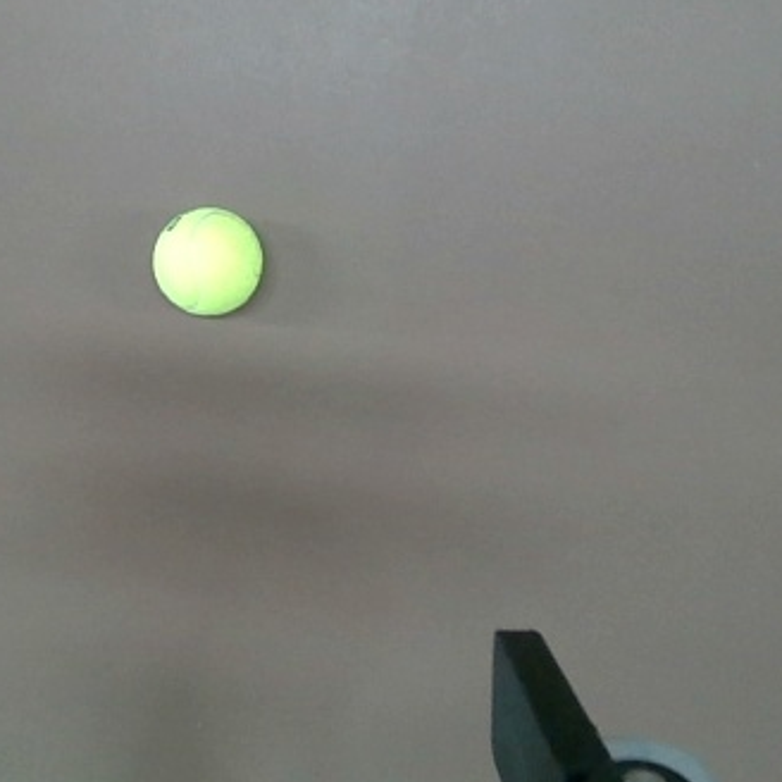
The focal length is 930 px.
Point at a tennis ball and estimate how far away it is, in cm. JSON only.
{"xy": [208, 256], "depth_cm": 54.2}
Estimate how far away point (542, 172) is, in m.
0.574
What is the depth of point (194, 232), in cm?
54.4
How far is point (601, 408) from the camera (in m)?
0.595
